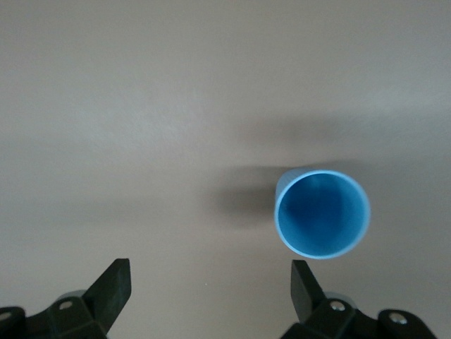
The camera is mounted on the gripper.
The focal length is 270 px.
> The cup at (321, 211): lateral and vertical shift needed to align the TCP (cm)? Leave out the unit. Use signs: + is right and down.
[12.4, -0.1]
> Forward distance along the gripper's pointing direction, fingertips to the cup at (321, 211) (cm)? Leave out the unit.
16.7
